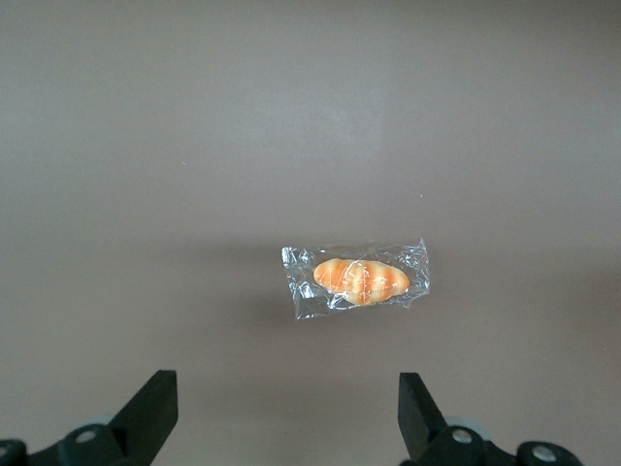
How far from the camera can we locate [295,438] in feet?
1.933

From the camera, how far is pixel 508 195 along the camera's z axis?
0.527 metres

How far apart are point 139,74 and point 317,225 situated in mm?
313

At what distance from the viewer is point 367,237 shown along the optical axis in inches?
21.09

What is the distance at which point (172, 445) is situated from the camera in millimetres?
590

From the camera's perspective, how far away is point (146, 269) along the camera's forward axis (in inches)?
21.37

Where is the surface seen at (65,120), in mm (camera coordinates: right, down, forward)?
(-336, -159, 507)

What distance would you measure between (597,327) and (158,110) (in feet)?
2.319

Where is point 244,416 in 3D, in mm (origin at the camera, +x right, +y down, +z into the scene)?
(-108, 276, 582)

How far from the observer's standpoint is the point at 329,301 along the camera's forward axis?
53.8 centimetres

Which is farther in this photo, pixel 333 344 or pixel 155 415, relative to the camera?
pixel 333 344

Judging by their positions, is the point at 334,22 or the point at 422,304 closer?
the point at 334,22

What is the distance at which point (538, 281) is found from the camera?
0.549 metres

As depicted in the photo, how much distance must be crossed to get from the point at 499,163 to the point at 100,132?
1.805 feet

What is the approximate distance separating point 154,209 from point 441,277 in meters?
0.422

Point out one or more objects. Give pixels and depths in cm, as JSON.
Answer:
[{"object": "roll", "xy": [359, 280], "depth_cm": 50.9}]

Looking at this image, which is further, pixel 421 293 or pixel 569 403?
pixel 569 403

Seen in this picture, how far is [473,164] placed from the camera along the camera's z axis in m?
0.520
